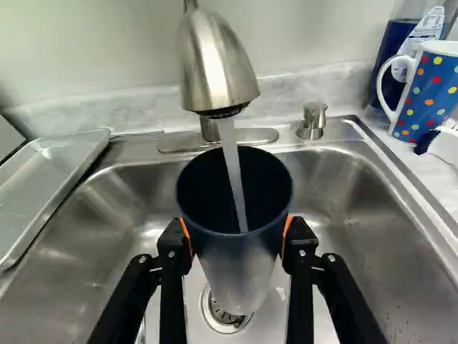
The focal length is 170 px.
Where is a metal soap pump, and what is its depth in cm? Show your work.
Location: (313, 120)
Opposite edges: (307, 139), (316, 102)
Span in pixels = √((316 − 307)² + (139 − 102)²) = 38 px
Real span ≈ 7.2 cm
Distance from the camera = focal length × real span / span in pixels = 170 × 7.2 / 38 = 32.2 cm
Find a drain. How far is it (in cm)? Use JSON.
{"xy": [222, 318], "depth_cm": 33.9}
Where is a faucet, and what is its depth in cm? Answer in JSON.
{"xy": [217, 68], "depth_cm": 9.5}
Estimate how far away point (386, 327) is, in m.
0.248
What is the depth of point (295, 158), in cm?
34.5
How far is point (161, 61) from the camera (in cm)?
35.7
